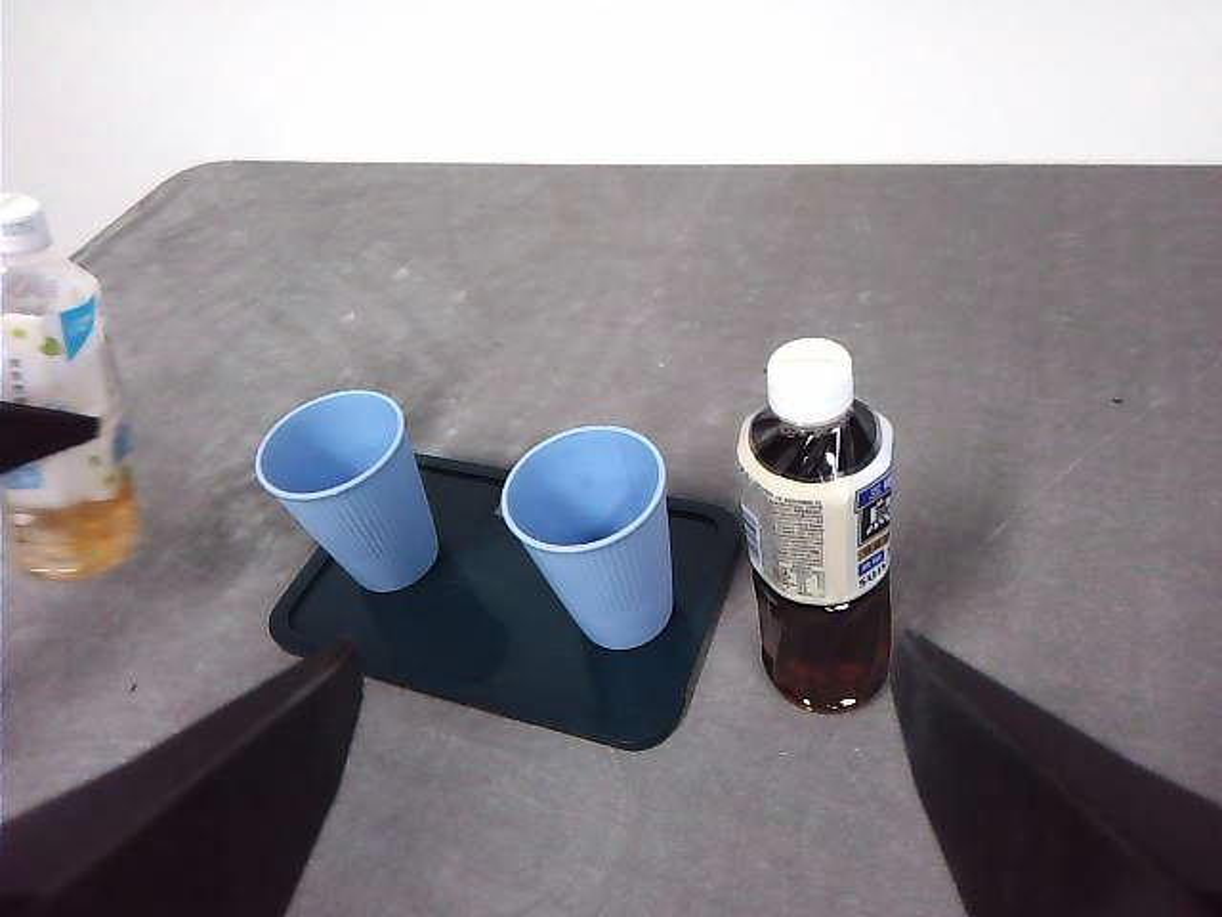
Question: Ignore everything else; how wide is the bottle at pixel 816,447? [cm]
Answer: About 5.8 cm.

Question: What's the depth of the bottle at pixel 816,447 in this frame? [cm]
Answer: About 31.8 cm.

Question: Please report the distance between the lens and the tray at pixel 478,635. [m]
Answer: About 0.494 m.

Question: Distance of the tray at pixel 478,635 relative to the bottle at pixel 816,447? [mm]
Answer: About 258 mm.

